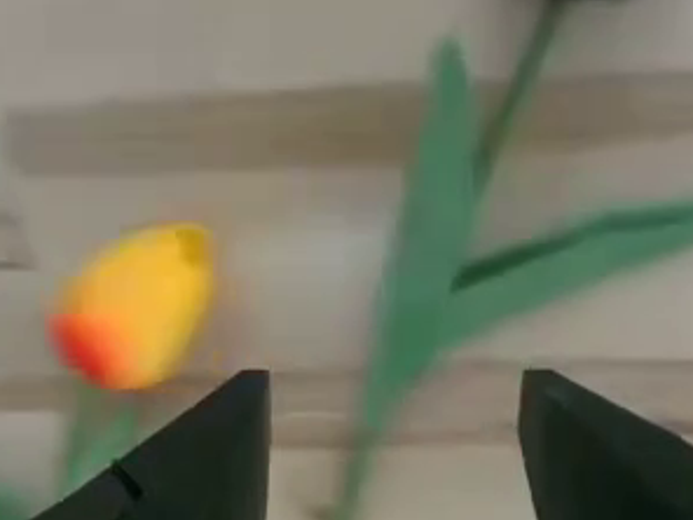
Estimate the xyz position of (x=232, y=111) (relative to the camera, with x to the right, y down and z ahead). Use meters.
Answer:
(-0.027, -0.036, 0.185)

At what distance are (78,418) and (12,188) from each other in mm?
68

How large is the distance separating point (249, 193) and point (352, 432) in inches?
2.83

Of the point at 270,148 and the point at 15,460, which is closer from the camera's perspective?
the point at 270,148

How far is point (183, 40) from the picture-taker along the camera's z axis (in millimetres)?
181

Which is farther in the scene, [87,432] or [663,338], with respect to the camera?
[87,432]

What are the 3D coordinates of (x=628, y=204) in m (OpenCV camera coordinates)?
(0.067, -0.013, 0.182)

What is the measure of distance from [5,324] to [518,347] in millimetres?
140

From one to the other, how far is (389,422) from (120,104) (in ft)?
0.356

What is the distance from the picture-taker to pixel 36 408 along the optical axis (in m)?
0.219

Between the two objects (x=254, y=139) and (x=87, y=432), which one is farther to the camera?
(x=87, y=432)

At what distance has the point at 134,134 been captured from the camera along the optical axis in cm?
18.9

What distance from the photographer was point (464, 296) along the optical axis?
0.194 m

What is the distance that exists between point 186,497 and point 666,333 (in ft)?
0.512

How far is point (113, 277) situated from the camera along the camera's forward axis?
18.0 centimetres

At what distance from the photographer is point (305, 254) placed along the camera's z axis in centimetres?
19.5

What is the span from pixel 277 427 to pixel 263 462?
118 mm

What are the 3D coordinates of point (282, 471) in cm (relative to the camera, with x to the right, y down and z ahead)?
(-1.9, 6.1, 21.7)

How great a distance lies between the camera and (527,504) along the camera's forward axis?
0.695 ft

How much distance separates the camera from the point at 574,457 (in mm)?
87

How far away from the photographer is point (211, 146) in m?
0.188
